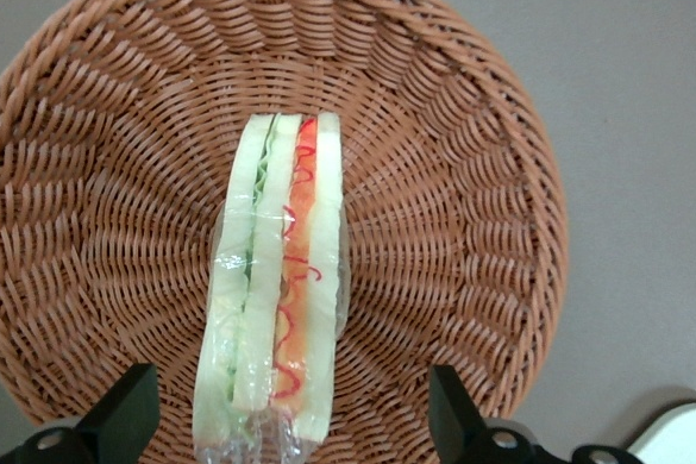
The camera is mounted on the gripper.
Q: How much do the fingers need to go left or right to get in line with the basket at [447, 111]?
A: right 7.1 cm
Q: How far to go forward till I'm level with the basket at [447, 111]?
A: about 8.3 cm
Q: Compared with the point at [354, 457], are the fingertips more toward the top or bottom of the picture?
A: top
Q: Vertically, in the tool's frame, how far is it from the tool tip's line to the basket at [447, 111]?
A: up 9.6 cm
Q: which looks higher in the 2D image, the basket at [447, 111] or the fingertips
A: the basket at [447, 111]
